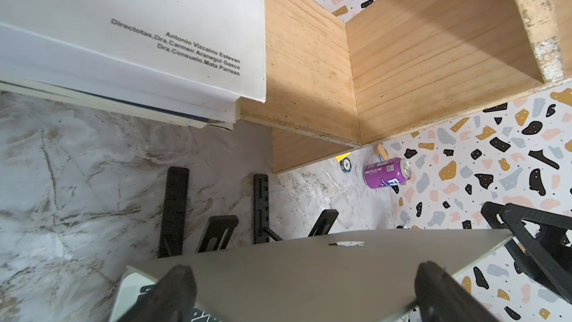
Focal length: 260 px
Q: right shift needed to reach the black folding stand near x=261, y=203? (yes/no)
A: no
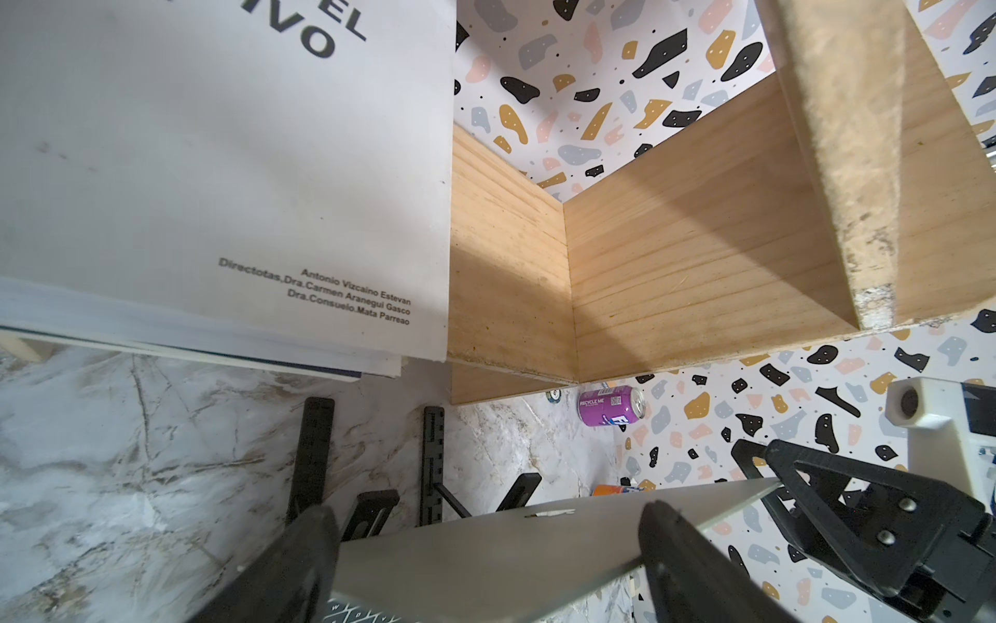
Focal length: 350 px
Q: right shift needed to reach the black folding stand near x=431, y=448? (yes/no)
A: no
